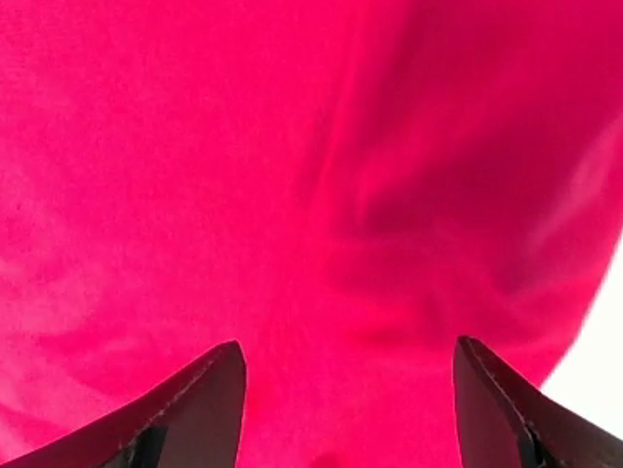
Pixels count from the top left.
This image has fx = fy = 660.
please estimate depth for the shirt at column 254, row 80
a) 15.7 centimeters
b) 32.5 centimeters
a) 15.7 centimeters
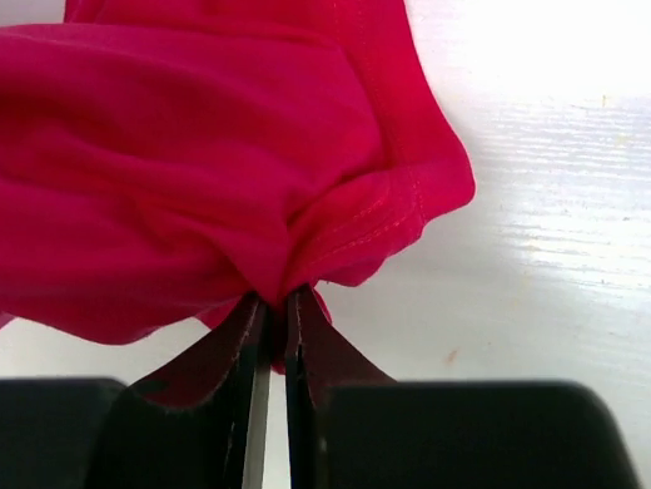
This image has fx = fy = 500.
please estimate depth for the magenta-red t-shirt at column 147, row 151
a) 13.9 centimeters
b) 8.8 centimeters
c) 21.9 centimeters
a) 13.9 centimeters
